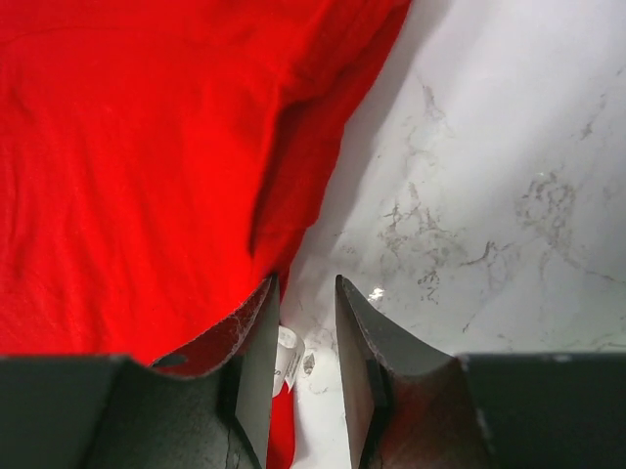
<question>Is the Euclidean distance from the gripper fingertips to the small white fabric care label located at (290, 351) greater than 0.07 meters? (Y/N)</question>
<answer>N</answer>
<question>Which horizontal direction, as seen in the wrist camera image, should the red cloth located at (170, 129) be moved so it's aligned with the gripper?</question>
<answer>Right</answer>
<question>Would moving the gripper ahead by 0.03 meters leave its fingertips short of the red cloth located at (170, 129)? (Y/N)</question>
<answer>Y</answer>
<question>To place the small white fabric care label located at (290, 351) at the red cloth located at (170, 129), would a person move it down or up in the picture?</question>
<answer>Up</answer>
